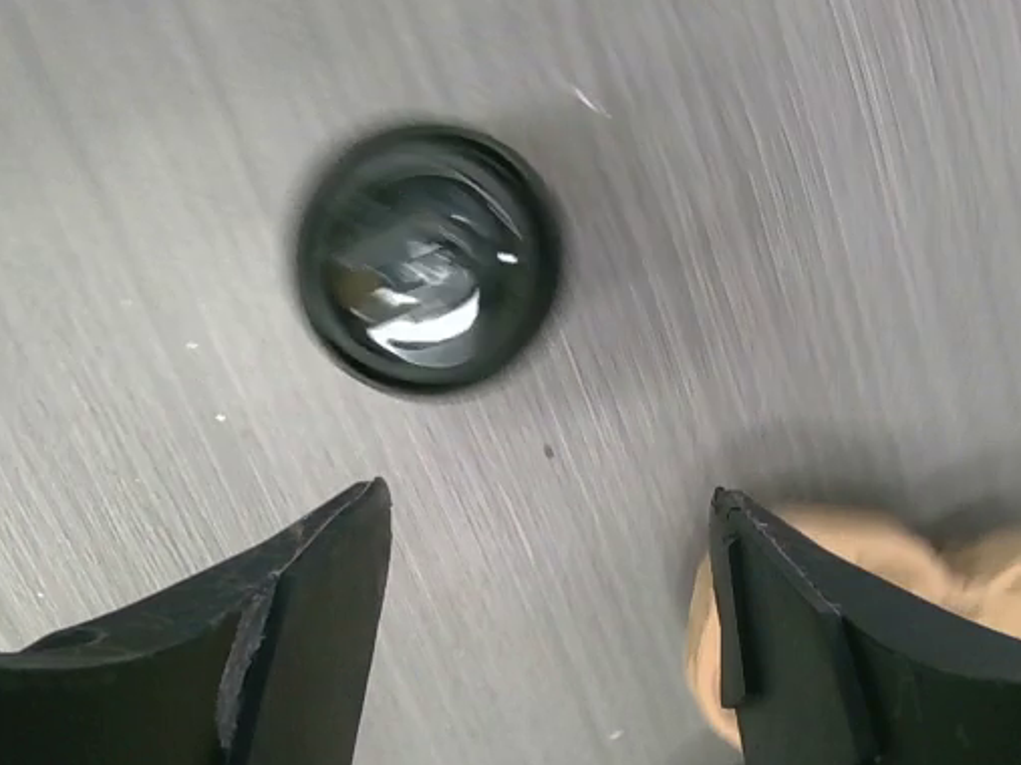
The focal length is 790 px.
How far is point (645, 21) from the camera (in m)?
0.334
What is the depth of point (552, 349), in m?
0.361
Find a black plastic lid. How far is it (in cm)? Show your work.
Location: (427, 244)
Endpoints: (427, 125), (427, 393)
Size in the image = 393 - 125 = 268 px
Physical size ≈ 8.3 cm
Distance from the camera = focal length · physical size / size in the image = 790 · 8.3 / 268 = 24.5 cm
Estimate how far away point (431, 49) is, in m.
0.331
